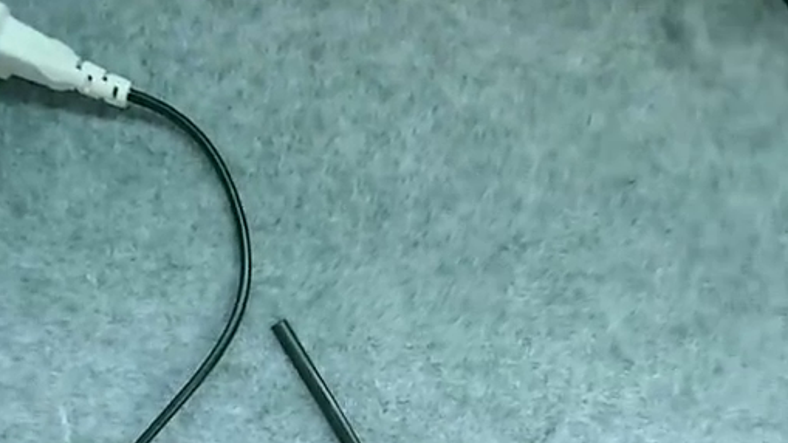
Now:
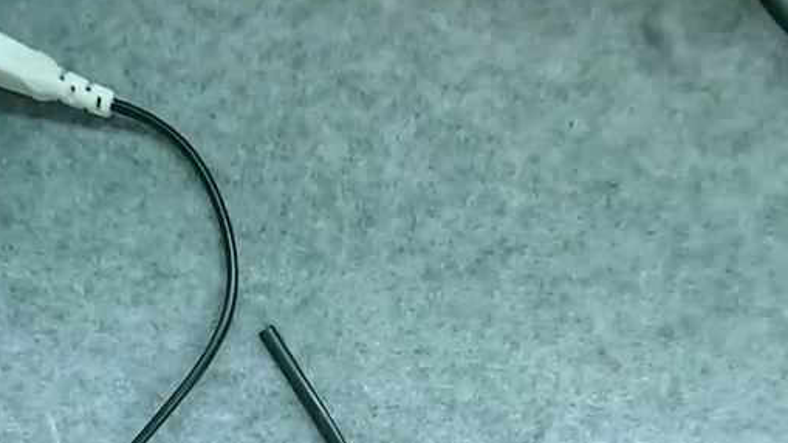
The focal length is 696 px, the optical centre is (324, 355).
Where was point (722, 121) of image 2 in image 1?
[740, 119]
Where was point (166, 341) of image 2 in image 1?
[179, 333]
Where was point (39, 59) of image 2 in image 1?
[56, 48]
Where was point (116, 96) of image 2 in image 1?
[133, 86]
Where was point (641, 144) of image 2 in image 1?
[660, 141]
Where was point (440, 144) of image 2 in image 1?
[457, 139]
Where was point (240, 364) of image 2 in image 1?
[252, 357]
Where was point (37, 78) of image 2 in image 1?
[54, 67]
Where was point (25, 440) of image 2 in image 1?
[36, 431]
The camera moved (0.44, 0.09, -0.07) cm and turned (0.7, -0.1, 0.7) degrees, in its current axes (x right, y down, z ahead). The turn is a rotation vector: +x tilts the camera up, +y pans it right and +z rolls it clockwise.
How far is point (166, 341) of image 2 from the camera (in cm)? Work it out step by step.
Match in image 1: (179, 333)
Lens distortion: small
With the camera's turn undone = (179, 333) rotated by (-0.7, 0.1, -0.7) degrees = (180, 343)
Parallax in x = 180 − 166 = 14 px
Pixels from centre = 180 − 324 = -144 px
Depth = (focal length × move right − pixels from centre × move ahead) / parallax = (696 × 0.44 − (-144) × (-0.07)) / 14 = (306.24 − 10.08) / 14 = 296.16 / 14 = 21.2 cm
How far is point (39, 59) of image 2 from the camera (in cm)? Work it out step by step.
Match in image 1: (56, 48)
Lens distortion: small
With the camera's turn undone = (56, 48) rotated by (-0.7, 0.1, -0.7) degrees = (55, 62)
Parallax in x = 55 − 39 = 16 px
Pixels from centre = 55 − 324 = -269 px
Depth = (focal length × move right − pixels from centre × move ahead) / parallax = (696 × 0.44 − (-269) × (-0.07)) / 16 = (306.24 − 18.83) / 16 = 287.41 / 16 = 18.0 cm
